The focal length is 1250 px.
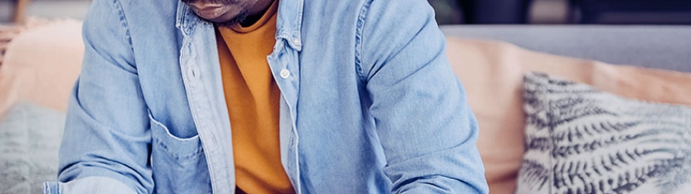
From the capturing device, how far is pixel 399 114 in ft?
4.73

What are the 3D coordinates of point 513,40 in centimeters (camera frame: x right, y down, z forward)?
(29, -10, 216)

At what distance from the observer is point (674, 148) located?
6.25 ft

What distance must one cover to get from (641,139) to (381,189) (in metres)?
0.53

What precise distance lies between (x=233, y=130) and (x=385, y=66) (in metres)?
0.23

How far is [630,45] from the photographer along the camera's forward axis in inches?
83.2

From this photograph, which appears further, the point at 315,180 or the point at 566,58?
the point at 566,58

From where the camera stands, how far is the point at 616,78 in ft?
6.82

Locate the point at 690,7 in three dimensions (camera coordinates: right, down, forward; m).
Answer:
(1.31, -0.34, 4.67)

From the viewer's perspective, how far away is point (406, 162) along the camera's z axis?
145cm

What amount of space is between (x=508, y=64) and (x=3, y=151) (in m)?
0.82

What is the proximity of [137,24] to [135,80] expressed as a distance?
70 millimetres

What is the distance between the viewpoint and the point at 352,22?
150 centimetres

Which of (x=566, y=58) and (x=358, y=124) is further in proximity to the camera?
(x=566, y=58)

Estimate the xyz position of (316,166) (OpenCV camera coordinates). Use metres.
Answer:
(-0.03, 0.09, 1.55)

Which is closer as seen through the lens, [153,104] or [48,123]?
[153,104]

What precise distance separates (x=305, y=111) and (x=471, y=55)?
639mm

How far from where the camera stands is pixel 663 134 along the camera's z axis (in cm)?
192

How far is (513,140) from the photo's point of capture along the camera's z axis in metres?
2.08

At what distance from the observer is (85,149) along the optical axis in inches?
60.3

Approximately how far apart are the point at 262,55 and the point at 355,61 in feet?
0.41
